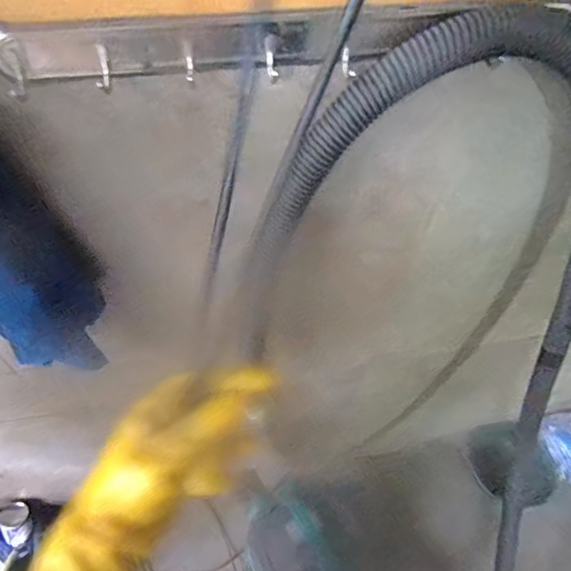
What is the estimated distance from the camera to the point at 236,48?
380 millimetres

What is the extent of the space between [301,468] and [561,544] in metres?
0.94

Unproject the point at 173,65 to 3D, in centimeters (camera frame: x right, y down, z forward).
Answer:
(-9.4, -17.9, 37.9)

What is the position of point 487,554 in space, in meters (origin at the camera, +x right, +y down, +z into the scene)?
(0.509, 0.687, 1.121)

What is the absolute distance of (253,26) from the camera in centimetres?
37.1

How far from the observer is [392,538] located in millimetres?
1017

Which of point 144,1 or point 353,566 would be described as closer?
point 144,1

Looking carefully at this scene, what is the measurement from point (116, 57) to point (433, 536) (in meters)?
1.19

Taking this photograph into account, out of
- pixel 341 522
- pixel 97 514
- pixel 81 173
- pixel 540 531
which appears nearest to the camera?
pixel 97 514

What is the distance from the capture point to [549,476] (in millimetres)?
1308

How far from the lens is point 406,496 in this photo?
1.10 meters

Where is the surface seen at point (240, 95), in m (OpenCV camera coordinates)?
(-0.041, -0.165, 0.405)

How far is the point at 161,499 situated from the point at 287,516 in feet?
2.21

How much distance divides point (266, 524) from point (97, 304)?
576 millimetres

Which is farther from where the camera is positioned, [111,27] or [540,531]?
[540,531]

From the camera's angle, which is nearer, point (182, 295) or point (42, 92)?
point (42, 92)

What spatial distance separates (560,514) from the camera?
52.79 inches

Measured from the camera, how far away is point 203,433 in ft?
0.96

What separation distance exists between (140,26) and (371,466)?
99.9 centimetres

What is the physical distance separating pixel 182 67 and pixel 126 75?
0.05 m

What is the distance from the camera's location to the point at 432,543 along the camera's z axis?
3.501 feet

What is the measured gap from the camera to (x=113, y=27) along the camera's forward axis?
350 millimetres

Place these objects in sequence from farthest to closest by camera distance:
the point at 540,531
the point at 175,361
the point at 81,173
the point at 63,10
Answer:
the point at 540,531, the point at 175,361, the point at 81,173, the point at 63,10
